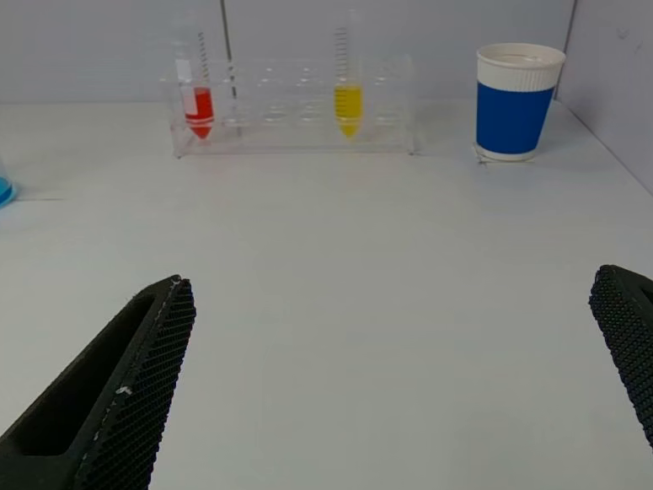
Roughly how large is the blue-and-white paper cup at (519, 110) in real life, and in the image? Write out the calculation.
Real size ≈ 11.0 cm
Endpoints: (518, 161), (521, 43)
Size in the image = √((521 - 518)² + (161 - 43)²) = 118 px
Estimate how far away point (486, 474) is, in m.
0.254
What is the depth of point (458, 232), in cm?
42.5
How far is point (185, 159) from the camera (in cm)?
53.7
